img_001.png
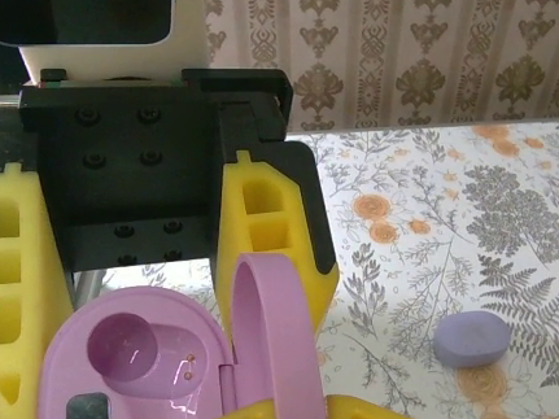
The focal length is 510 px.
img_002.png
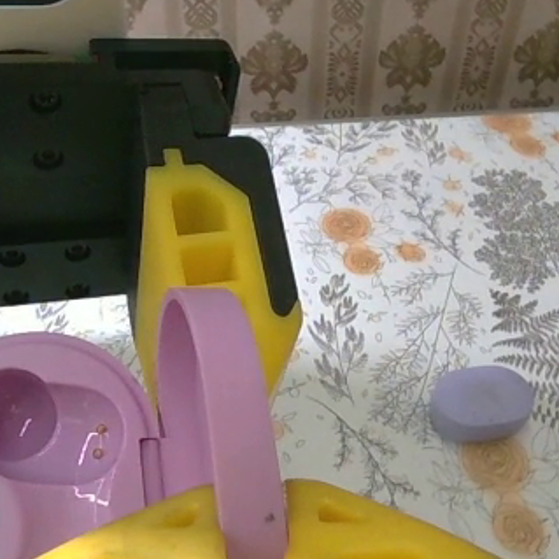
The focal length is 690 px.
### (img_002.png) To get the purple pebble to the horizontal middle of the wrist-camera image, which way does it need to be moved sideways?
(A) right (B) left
B

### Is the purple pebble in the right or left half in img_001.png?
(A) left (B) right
B

